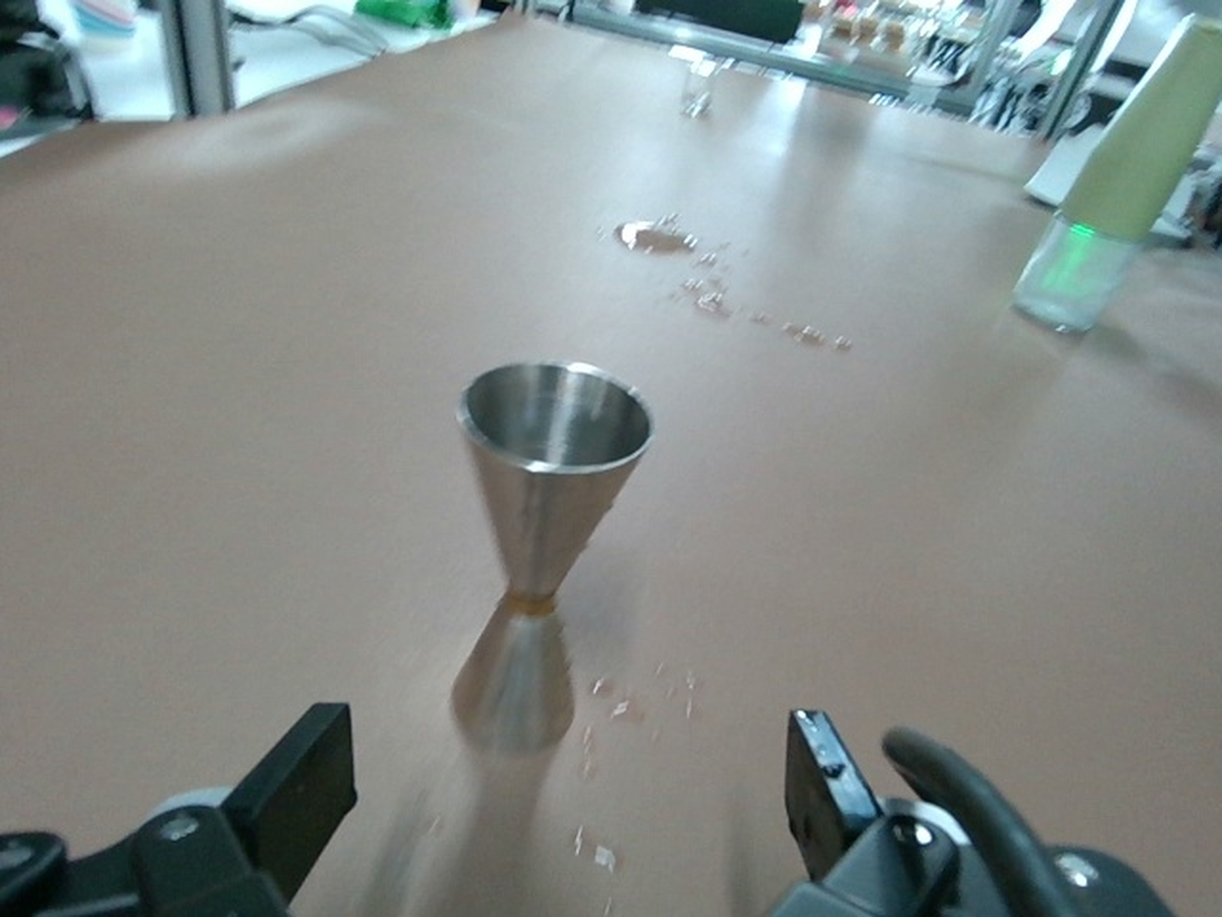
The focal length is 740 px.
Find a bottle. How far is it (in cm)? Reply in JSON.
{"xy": [1127, 182], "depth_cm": 57.9}
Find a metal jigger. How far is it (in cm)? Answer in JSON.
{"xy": [558, 434], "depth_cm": 20.1}
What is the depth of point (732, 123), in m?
1.103
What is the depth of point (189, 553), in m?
0.273
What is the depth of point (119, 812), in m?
0.199
